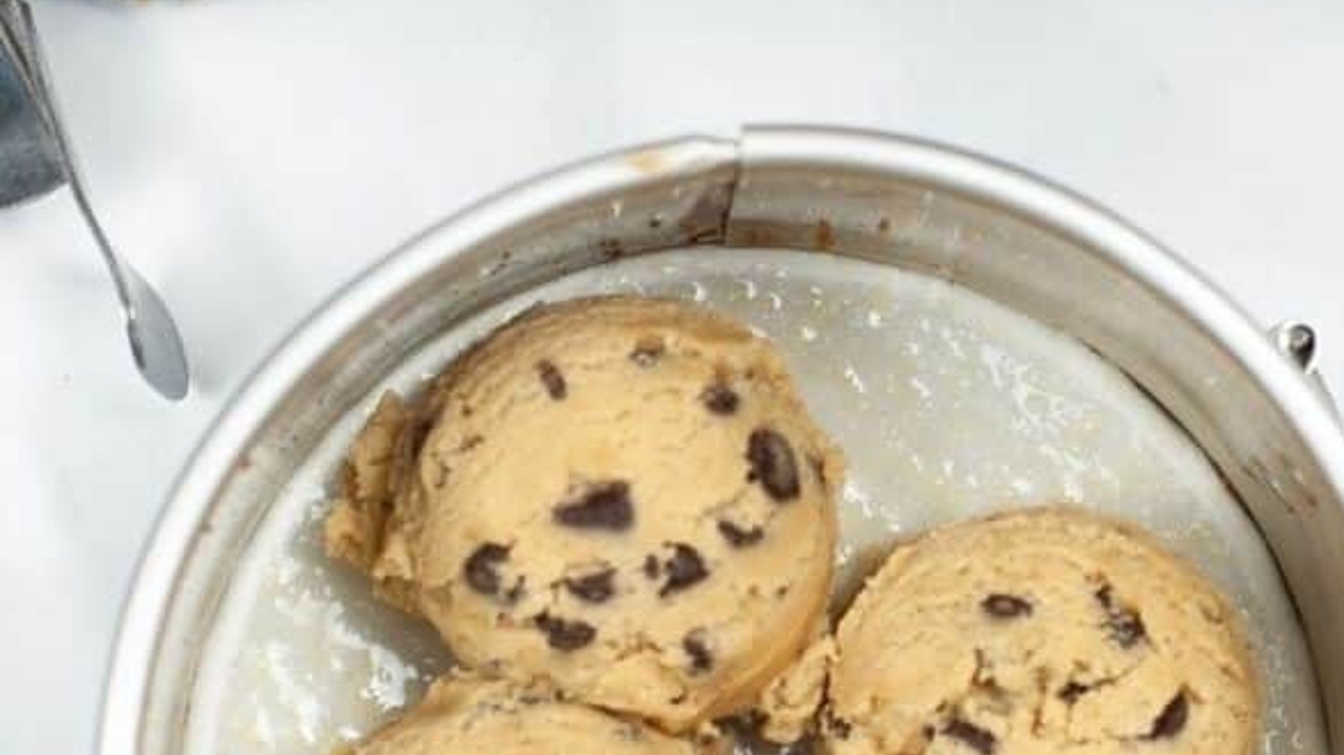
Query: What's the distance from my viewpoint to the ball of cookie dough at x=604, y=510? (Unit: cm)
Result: 58.6 centimetres
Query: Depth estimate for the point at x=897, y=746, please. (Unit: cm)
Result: 60.1 centimetres
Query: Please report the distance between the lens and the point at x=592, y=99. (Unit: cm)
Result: 65.5 centimetres
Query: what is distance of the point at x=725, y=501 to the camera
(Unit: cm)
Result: 58.7 centimetres
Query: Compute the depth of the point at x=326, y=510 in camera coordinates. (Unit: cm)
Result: 62.5 centimetres
